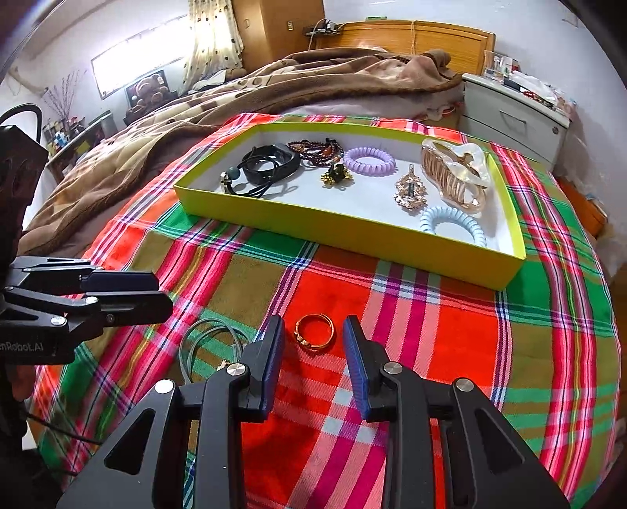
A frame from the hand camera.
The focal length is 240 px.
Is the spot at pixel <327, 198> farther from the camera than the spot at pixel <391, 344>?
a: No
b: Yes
b
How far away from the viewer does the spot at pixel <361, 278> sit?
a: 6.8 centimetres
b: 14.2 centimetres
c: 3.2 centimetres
b
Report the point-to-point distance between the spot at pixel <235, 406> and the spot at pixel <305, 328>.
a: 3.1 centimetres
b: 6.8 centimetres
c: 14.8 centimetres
b
